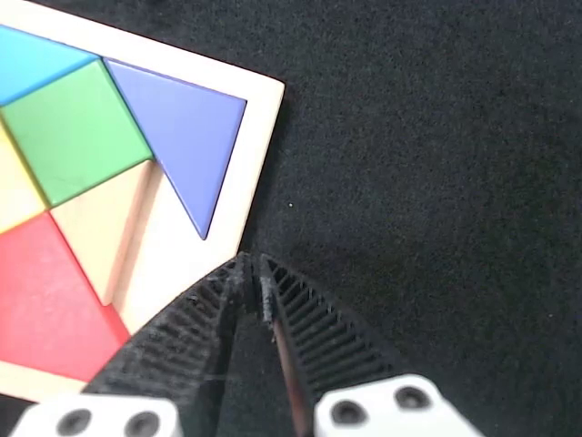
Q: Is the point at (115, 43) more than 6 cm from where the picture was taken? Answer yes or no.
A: Yes.
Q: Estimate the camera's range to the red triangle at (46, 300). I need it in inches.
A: Somewhere near 5 in.
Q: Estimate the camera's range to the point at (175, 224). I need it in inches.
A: That's 6 in.
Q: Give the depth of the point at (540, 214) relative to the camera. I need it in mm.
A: The camera is 153 mm from the point at (540, 214).
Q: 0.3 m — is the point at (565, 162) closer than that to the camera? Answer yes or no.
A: Yes.
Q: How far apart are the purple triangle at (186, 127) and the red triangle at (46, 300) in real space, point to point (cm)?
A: Somewhere around 7 cm.
